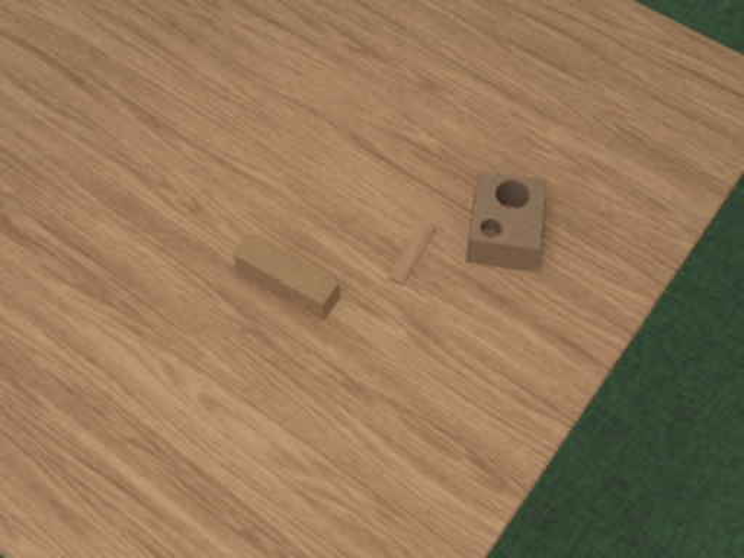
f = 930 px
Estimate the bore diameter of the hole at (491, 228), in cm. 2.1
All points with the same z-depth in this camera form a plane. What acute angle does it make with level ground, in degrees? 28
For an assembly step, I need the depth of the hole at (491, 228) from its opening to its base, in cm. 1.9
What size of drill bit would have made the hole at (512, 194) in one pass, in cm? 3.4
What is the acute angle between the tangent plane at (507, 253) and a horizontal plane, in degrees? 90
